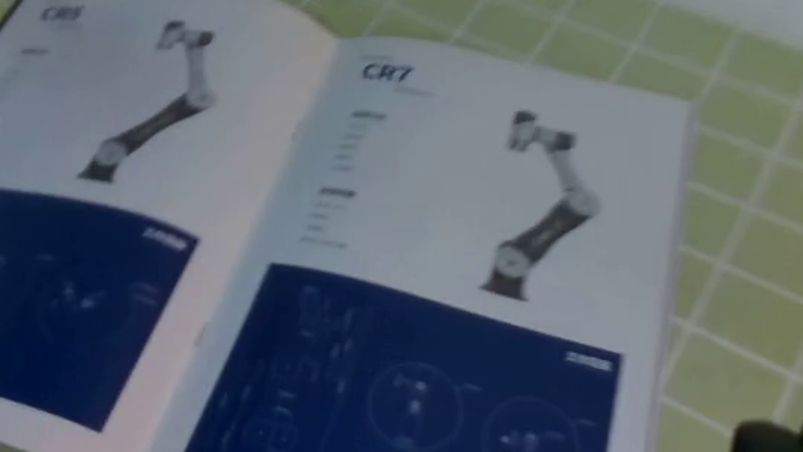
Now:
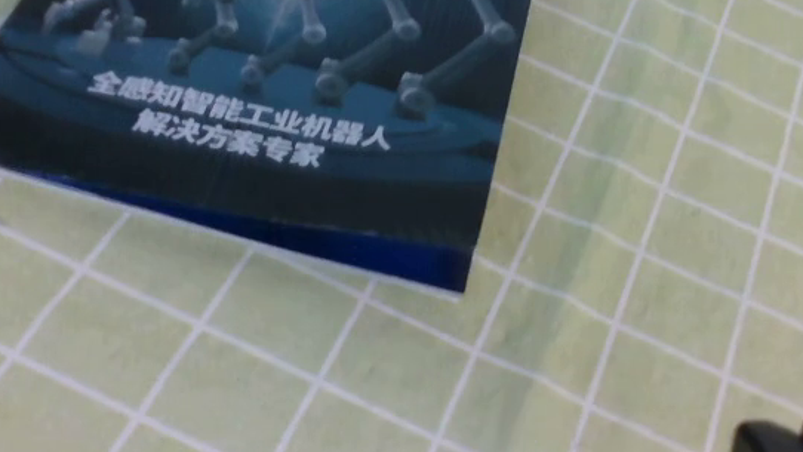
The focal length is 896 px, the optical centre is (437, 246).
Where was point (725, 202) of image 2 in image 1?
out of view
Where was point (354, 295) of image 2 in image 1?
out of view
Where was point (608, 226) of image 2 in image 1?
out of view
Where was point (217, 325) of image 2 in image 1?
out of view
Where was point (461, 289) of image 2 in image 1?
out of view
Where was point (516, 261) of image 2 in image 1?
out of view
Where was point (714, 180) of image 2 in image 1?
out of view
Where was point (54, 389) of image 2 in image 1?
out of view
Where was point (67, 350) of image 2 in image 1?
out of view
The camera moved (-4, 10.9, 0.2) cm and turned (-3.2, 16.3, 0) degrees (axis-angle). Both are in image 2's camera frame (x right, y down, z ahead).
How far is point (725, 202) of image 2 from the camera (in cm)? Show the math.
In image 1: out of view, so can't triangulate
Depth ~ 41.3 cm
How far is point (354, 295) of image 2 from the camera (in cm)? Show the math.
In image 1: out of view, so can't triangulate
Depth ~ 35.0 cm
